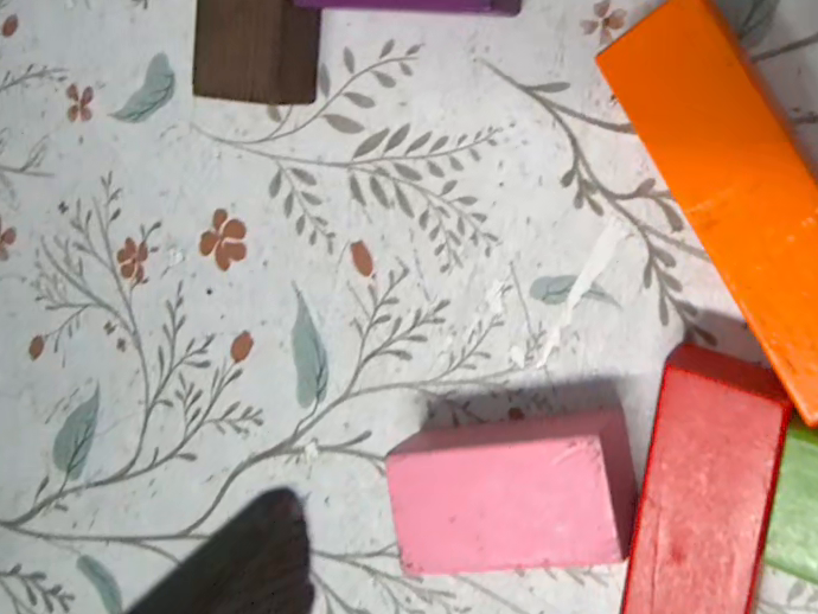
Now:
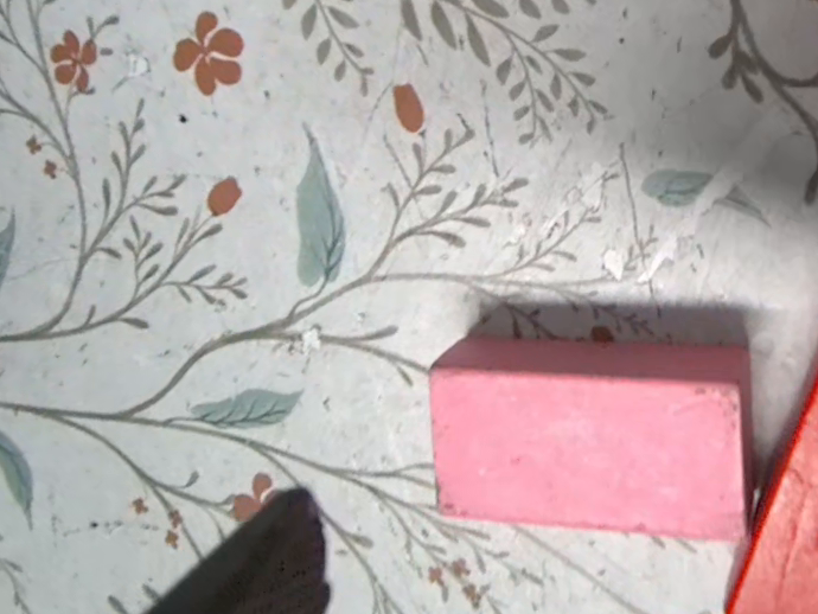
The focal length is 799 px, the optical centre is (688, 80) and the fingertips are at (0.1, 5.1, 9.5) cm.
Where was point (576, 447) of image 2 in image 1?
[492, 503]
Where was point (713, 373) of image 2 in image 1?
[582, 428]
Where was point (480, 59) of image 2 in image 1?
[407, 214]
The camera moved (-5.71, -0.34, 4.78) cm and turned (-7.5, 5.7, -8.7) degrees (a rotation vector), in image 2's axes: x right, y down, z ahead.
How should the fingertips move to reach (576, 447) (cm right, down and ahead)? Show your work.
Same point in image 1: (492, 503)
Lens distortion: small
Corrected for the turn = (492, 503) rotated by (7.5, -5.7, 8.7) degrees = (366, 350)
Shift in x = 366 - 576 = -210 px
Pixels from centre = 366 - 688 = -322 px
Depth = (focal length * move right - pixels from centre * move ahead) / shift = (799 * (-5.71) - (-322) * 4.78) / (-210) = (-4562.29 - (-1539.16)) / (-210) = -3023.13 / (-210) = 14.4 cm
Right of the camera: about -2.0 cm
Down from the camera: about 6.2 cm
Offset = (right, down, depth) - fingertips = (-2.0, 6.2, 14.4) - (0.1, 5.1, 9.5) = (-2.1, 1.1, 4.9) cm
Between the fingers? no
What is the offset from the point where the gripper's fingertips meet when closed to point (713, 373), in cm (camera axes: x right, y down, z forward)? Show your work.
Same point in image 1: (582, 428)
Lens distortion: small
Corrected for the turn = (582, 428) rotated by (7.5, -5.7, 8.7) degrees = (464, 291)
Shift in x = 464 - 713 = -249 px
Pixels from centre = 464 - 688 = -224 px
Depth = (focal length * move right - pixels from centre * move ahead) / shift = (799 * (-5.71) - (-224) * 4.78) / (-249) = (-4562.29 - (-1070.72)) / (-249) = -3491.57 / (-249) = 14.0 cm
Right of the camera: about 0.4 cm
Down from the camera: about 4.8 cm
Offset = (right, down, depth) - fingertips = (0.4, 4.8, 14.0) - (0.1, 5.1, 9.5) = (0.3, -0.3, 4.5) cm
Between the fingers? no
